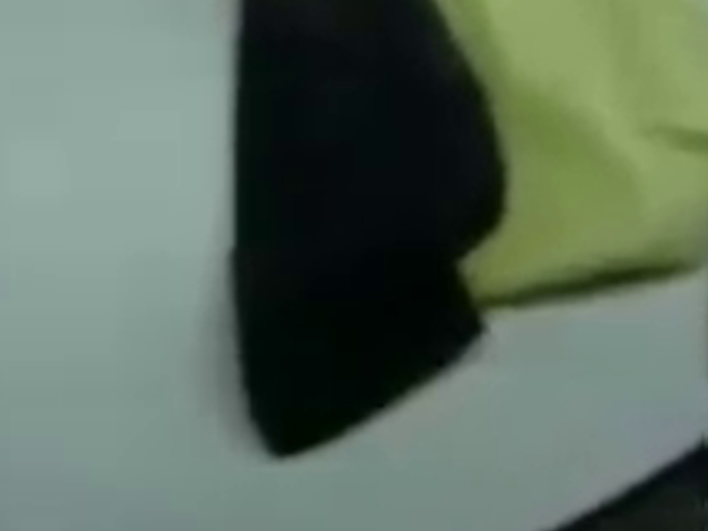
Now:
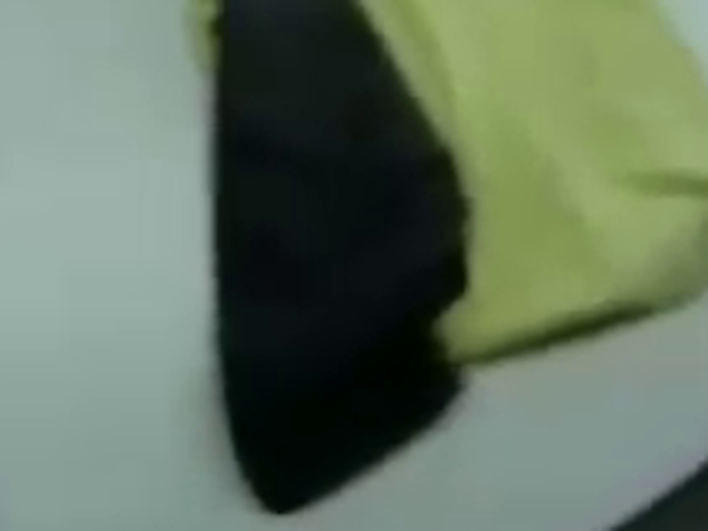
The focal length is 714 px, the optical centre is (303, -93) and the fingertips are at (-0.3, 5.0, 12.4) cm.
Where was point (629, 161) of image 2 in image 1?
[657, 114]
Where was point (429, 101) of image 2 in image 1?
[460, 30]
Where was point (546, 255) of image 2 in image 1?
[573, 199]
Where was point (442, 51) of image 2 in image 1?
out of view
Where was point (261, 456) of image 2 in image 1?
[270, 396]
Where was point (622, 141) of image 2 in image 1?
[651, 93]
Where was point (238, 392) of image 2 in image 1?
[251, 331]
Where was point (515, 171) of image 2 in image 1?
[545, 110]
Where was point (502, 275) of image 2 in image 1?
[528, 216]
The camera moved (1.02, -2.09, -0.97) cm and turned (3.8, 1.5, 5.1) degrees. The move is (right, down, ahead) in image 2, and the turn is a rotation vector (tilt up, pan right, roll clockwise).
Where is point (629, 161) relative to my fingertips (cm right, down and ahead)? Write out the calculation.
Match in image 1: (657, 114)
Lens distortion: too large to triangulate
Estimated depth: about 31.2 cm
Right of the camera: about 16.2 cm
Down from the camera: about 12.7 cm
From the fingertips = (right, down, depth) - fingertips = (16.2, 12.7, 31.2) - (-0.3, 5.0, 12.4) = (16.5, 7.7, 18.8) cm
Would the fingertips close on that exact spot? no
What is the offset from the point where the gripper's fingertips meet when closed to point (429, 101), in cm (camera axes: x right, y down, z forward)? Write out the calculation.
Match in image 1: (460, 30)
Lens distortion: too large to triangulate
Estimated depth: about 32.7 cm
Right of the camera: about 6.0 cm
Down from the camera: about 9.2 cm
From the fingertips = (right, down, depth) - fingertips = (6.0, 9.2, 32.7) - (-0.3, 5.0, 12.4) = (6.3, 4.2, 20.3) cm
Would the fingertips close on that exact spot? no
